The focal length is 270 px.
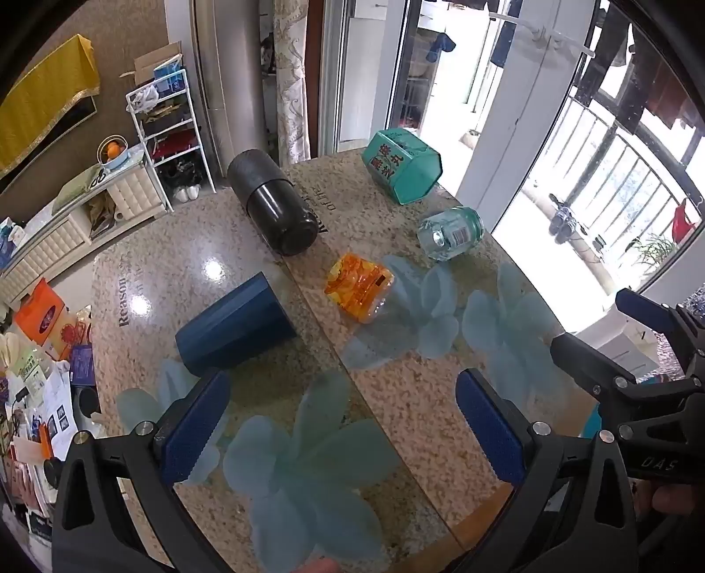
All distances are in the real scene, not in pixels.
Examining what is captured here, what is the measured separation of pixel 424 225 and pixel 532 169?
470mm

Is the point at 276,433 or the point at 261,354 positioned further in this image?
the point at 261,354

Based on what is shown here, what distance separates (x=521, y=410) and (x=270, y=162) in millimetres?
469

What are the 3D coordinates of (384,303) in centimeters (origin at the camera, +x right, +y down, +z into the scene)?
(4.5, 1.2, 32.2)

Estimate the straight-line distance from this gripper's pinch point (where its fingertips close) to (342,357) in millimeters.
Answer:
160

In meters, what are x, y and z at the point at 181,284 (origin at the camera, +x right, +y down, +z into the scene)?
(-0.220, -0.012, 0.313)

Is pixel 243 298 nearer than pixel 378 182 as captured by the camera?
Yes

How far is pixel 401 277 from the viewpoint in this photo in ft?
1.126

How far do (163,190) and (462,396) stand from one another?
1647mm

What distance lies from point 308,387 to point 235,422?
0.087 metres

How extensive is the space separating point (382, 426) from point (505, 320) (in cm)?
21.7

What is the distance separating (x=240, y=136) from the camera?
47.81 inches

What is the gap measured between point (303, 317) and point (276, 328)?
0.224ft

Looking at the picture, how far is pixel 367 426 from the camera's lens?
0.825 feet

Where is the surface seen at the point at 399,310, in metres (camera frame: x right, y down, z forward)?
(0.062, 0.020, 0.320)

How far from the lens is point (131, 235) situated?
350 mm

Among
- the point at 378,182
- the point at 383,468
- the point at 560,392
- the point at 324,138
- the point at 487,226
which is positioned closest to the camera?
the point at 383,468

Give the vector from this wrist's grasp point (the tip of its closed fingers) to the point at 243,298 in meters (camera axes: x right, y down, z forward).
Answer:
(-0.094, -0.031, 0.105)

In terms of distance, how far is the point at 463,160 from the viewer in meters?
1.827

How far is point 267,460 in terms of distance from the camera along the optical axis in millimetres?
225

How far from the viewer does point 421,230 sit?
0.349 metres

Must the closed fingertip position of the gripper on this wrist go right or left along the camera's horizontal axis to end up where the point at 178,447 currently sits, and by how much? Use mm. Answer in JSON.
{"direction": "left", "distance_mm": 51}

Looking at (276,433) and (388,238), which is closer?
(276,433)

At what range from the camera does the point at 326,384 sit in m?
0.270

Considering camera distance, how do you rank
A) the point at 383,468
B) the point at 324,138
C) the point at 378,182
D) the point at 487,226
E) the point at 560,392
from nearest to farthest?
the point at 383,468 < the point at 560,392 < the point at 378,182 < the point at 487,226 < the point at 324,138

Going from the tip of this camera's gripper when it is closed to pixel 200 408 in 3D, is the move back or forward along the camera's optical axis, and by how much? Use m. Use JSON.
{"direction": "back", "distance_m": 0.050}

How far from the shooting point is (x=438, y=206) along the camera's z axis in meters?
0.421
